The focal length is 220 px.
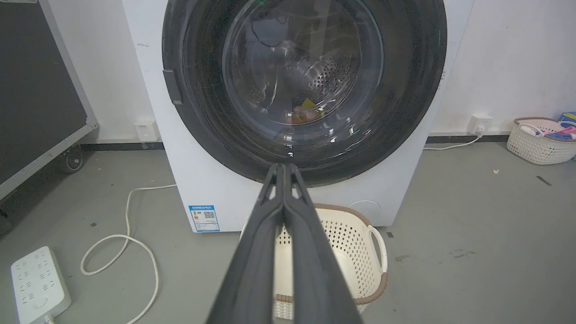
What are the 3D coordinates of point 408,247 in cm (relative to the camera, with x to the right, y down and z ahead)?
(36.7, 27.4, 65.6)

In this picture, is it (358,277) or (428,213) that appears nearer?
(358,277)

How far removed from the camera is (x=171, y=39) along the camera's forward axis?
0.36 metres

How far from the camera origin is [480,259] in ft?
2.02

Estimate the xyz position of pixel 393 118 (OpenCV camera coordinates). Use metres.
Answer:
(0.212, -0.078, 0.439)

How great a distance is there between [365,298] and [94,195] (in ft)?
3.39

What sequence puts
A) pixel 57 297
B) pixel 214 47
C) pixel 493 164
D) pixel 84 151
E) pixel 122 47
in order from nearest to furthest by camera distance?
pixel 214 47 → pixel 57 297 → pixel 122 47 → pixel 493 164 → pixel 84 151

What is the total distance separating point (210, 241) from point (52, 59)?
963mm

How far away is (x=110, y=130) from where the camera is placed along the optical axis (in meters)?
1.09

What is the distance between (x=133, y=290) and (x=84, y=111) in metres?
0.89

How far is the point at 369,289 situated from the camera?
0.46m

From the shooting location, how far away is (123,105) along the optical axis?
101.9 cm

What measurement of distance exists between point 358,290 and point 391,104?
43.4 cm

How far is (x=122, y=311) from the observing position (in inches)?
20.03

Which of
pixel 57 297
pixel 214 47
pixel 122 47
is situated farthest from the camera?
pixel 122 47

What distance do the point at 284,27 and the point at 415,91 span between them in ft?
0.90

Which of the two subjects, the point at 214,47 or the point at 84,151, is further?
the point at 84,151

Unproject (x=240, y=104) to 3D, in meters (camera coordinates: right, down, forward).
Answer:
(-0.101, -0.115, 0.478)

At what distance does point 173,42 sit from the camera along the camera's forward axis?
362 mm

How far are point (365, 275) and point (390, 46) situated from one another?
1.606ft

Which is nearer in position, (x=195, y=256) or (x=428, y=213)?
(x=195, y=256)

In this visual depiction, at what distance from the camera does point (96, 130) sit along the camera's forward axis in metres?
1.08

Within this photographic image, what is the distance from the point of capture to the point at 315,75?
0.47 meters
